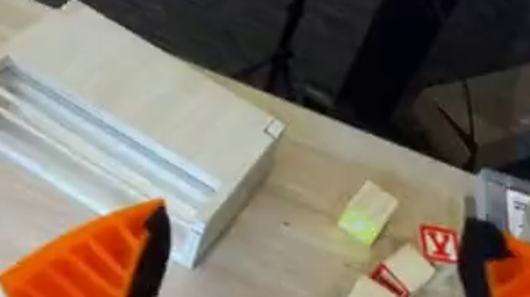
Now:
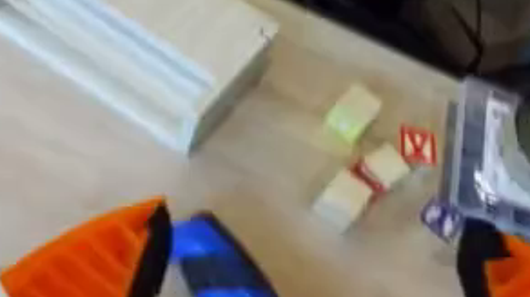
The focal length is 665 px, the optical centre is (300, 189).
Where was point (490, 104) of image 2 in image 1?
[510, 194]
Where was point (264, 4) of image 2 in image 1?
[266, 104]
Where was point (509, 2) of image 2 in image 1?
[495, 102]
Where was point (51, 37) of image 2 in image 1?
[44, 148]
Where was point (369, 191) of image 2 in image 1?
out of view
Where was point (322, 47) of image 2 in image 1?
[328, 147]
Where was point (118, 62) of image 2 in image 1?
[116, 171]
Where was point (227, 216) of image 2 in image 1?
out of view
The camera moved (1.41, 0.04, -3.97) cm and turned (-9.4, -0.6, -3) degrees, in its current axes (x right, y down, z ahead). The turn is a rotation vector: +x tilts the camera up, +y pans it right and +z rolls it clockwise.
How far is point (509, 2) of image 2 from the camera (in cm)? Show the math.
Same point in image 1: (495, 102)
Lens distortion: small
With the camera's turn undone = (495, 102) rotated by (9.4, 0.6, 3) degrees = (517, -2)
Parallax in x = 517 - 509 = 8 px, too small to triangulate
Estimated depth ≈ 187.1 cm
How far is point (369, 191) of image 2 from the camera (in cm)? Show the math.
Same point in image 1: out of view, so can't triangulate
Estimated depth ≈ 48.1 cm
